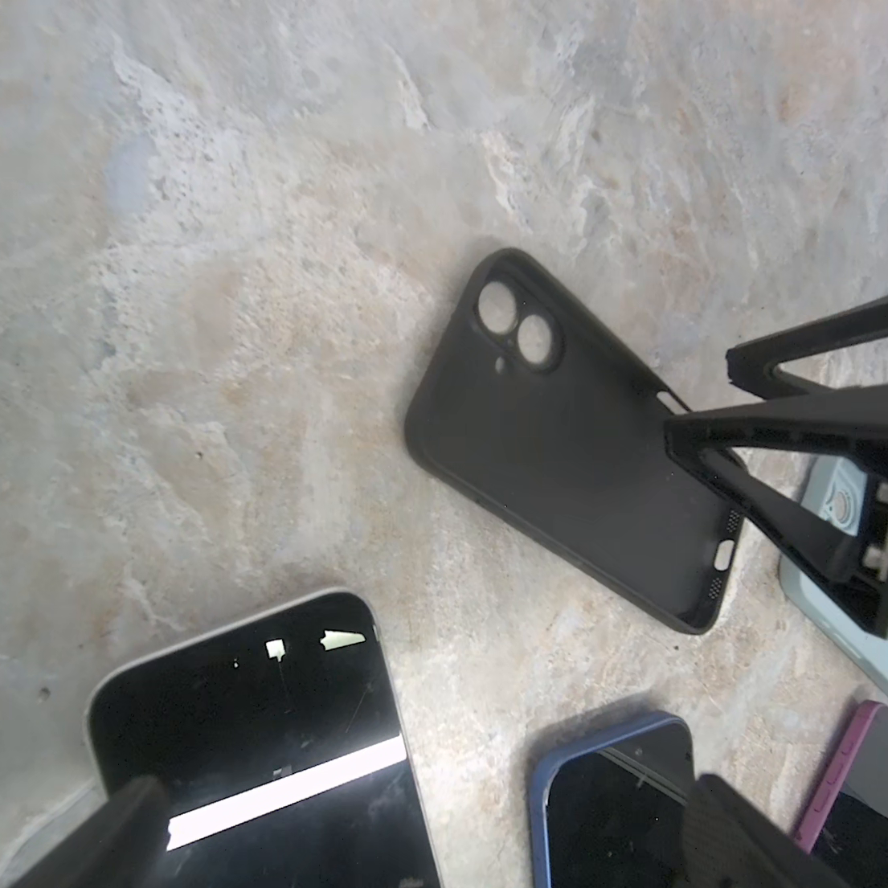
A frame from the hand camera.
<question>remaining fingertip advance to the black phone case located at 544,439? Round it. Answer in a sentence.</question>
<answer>The black phone case located at 544,439 lies ahead of the gripper tips, along the gripper axis, by 0.11 m.</answer>
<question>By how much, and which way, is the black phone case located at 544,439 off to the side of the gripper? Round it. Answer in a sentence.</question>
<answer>Seen from the wrist camera, the black phone case located at 544,439 is offset from the fingertips by 0.04 m to the right.</answer>
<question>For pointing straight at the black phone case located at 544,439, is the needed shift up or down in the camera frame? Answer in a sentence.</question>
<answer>To point right at the black phone case located at 544,439, the image-frame shift for the gripper is up.</answer>
